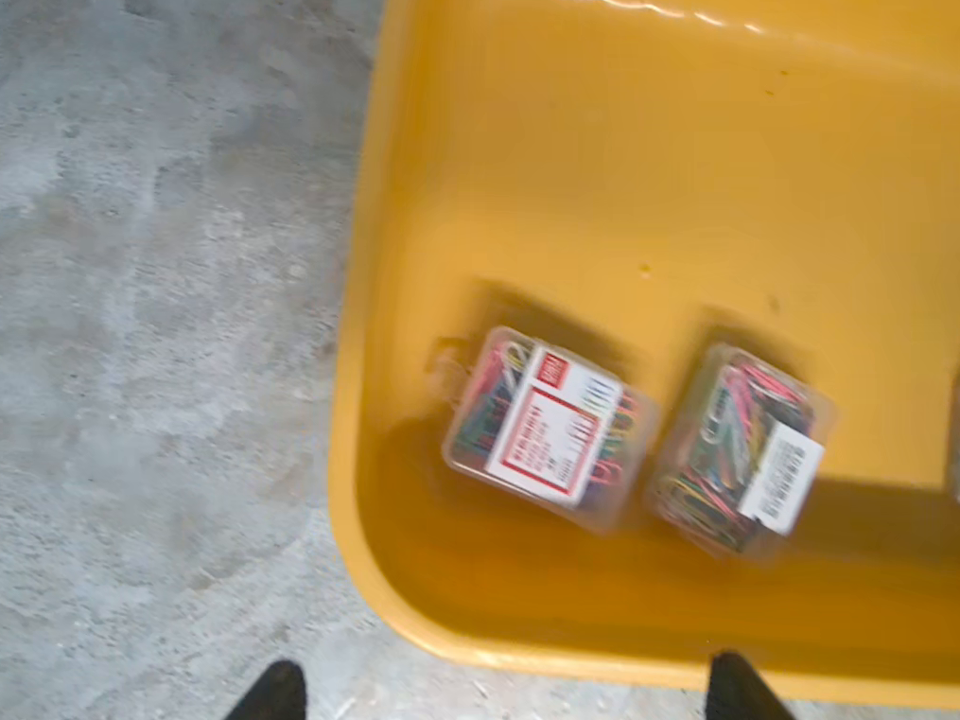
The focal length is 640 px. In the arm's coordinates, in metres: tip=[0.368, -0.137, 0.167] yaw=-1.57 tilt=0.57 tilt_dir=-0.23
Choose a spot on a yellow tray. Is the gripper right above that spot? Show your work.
Yellow tray: pixel (773, 90)
Spot straight below the gripper: (449, 492)
Error right in the image ≈ 0.139 m
Error up in the image ≈ 0.156 m
Image right, in the arm's axes = (cos(yaw), sin(yaw)) = (cos(-1.57), sin(-1.57)) = (0.001, -1.000)
Image up, in the arm's axes = (-sin(yaw), cos(yaw)) = (1.000, 0.001)
Move = error right * image right + error up * image up = 0.139 * (0.001, -1.000) + 0.156 * (1.000, 0.001) = (0.156, -0.139) m
New position = tip + move = (0.368, -0.137) + (0.156, -0.139) = (0.524, -0.276) m
Length of the move = sqrt(0.156^2 + (-0.139)^2) = 0.209 m
Lined up (within 0.02 m)? 0.209 >= 0.02, so no
